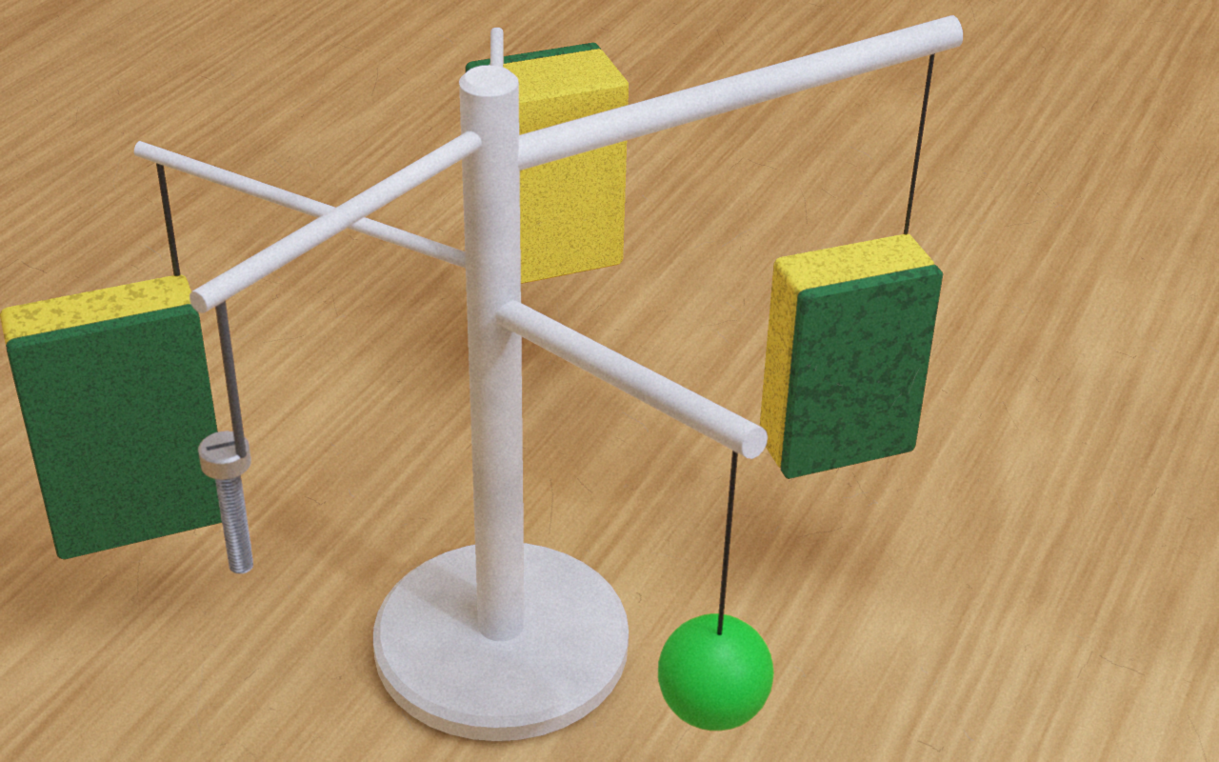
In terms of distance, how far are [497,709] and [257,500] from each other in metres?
0.18

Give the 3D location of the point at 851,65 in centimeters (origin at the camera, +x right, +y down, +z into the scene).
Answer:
(8.5, -11.1, 61.4)

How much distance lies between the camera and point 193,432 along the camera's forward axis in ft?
2.21

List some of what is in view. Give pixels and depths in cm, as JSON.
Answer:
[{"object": "bolt", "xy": [230, 495], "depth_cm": 54.2}]

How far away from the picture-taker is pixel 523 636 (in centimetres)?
72.2

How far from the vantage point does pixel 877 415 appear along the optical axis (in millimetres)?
693

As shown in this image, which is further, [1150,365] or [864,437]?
[1150,365]

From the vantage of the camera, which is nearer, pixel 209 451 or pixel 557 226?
pixel 209 451

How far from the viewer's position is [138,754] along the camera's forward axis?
0.69m

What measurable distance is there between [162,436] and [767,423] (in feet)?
0.78

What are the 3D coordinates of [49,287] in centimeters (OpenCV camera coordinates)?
(-29.9, -5.0, 93.6)

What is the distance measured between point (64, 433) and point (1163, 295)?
59.1 cm

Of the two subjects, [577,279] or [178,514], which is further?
[577,279]

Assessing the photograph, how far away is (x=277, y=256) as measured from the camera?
1.664 feet

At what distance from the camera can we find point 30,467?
0.82 metres

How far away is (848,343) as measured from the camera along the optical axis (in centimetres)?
66.4

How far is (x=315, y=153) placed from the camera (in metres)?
1.05

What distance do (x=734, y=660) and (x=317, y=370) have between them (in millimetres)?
369
